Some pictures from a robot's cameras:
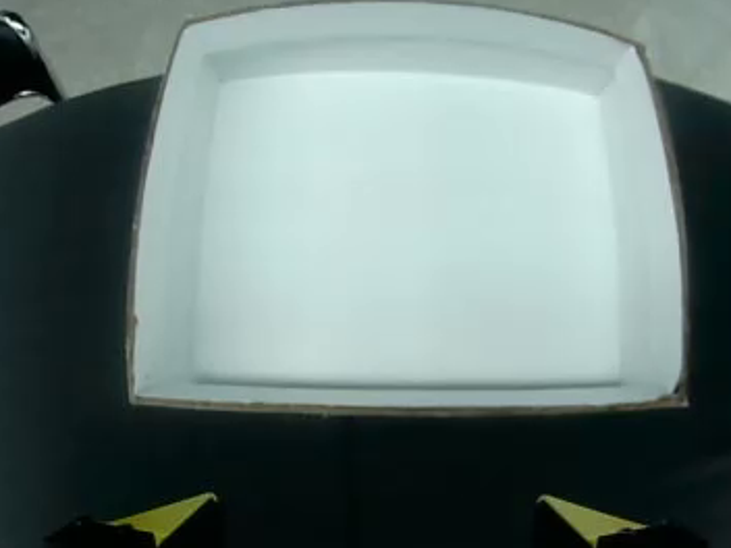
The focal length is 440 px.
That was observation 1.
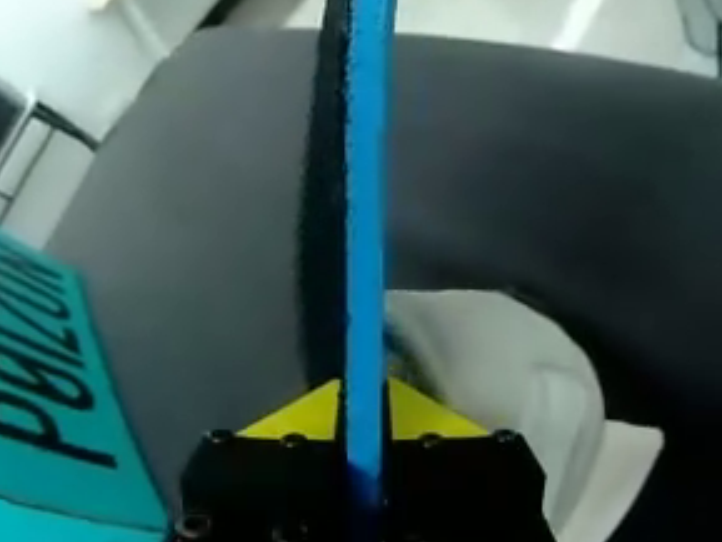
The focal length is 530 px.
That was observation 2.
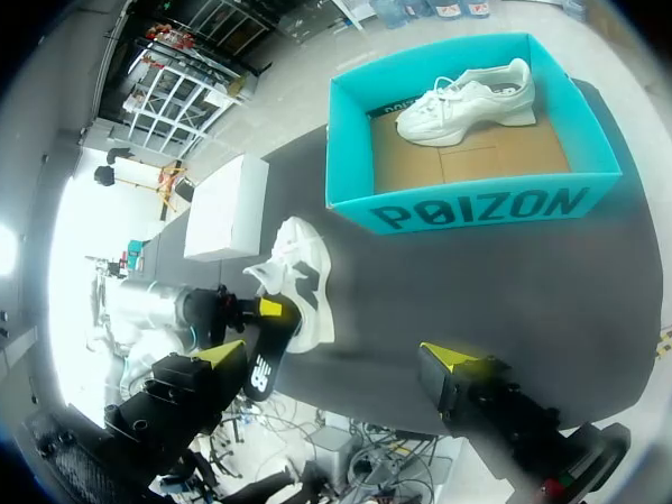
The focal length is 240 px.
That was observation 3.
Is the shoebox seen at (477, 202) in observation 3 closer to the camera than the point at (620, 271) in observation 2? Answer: No.
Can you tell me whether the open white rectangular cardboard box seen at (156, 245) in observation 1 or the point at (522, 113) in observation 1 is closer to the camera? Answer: The open white rectangular cardboard box seen at (156, 245) in observation 1.
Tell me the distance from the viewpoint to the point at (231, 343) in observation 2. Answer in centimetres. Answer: ~34.1 centimetres.
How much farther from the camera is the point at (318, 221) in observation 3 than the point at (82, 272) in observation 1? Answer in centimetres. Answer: 16.4 centimetres.
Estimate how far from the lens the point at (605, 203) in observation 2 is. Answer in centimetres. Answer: ~22.2 centimetres.
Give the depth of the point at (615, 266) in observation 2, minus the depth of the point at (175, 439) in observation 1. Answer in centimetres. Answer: -13.3 centimetres.
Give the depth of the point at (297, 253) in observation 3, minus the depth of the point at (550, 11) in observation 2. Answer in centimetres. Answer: -86.2 centimetres.
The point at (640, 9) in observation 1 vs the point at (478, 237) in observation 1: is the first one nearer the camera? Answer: No.
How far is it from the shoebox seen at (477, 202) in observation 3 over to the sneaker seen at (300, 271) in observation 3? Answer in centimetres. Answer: ~33.3 centimetres.
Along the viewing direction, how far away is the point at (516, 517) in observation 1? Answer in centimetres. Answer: ~31.8 centimetres.
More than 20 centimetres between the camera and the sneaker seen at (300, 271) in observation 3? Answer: Yes.
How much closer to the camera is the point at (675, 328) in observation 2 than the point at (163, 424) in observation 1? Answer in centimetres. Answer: 16.2 centimetres.
